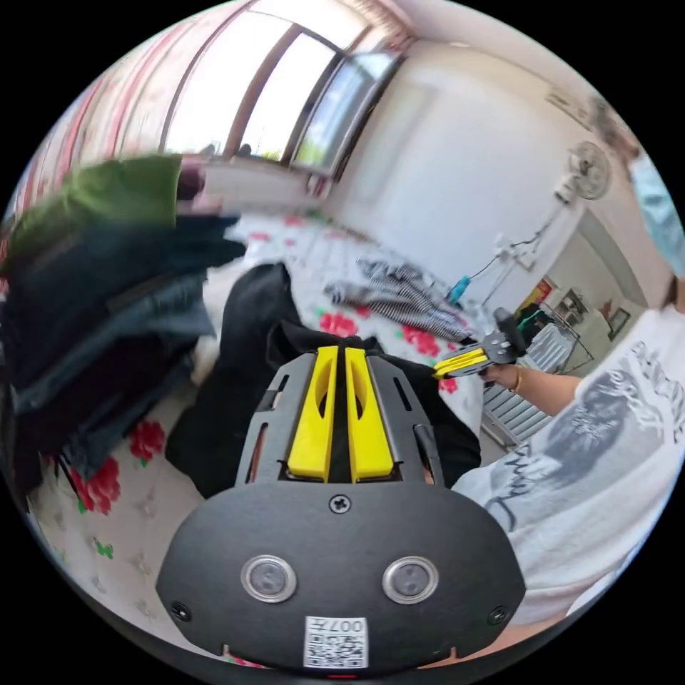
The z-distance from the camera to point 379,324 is 86.2 centimeters.
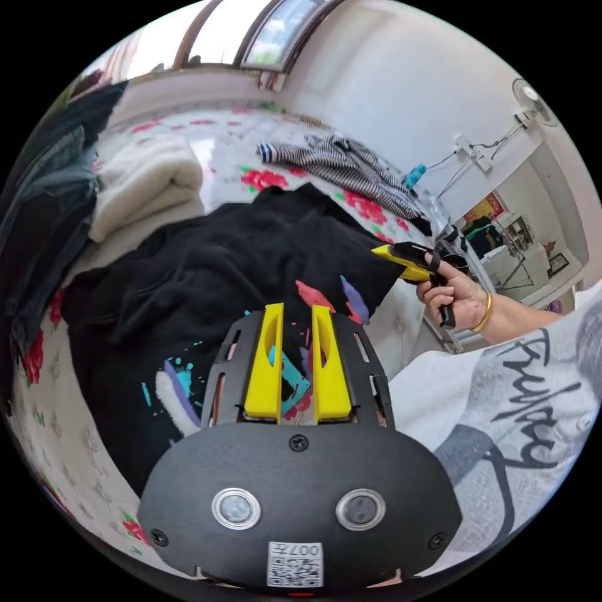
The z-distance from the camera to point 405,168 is 112.6 centimeters.
